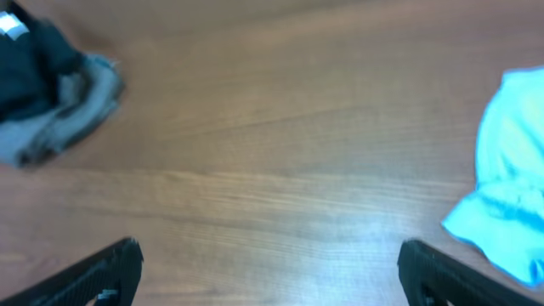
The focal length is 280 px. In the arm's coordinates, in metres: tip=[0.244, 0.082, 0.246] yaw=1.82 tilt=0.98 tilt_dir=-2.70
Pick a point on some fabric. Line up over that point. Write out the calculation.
Fabric: at (495, 220)
Spot straight below the gripper: (333, 294)
Gap right in the image: about 0.177 m
Gap up in the image: about 0.067 m
Image right, in the arm's axes = (cos(yaw), sin(yaw)) = (cos(1.82), sin(1.82)) = (-0.247, 0.969)
Image up, in the arm's axes = (-sin(yaw), cos(yaw)) = (-0.969, -0.247)
Move = gap right * image right + gap up * image up = 0.177 * (-0.247, 0.969) + 0.067 * (-0.969, -0.247) = (-0.109, 0.155) m
New position = tip + move = (0.244, 0.082) + (-0.109, 0.155) = (0.135, 0.237) m
Distance to move = sqrt((-0.109)^2 + 0.155^2) = 0.189 m
Lined up already (within 0.02 m)? 0.189 >= 0.02, so no
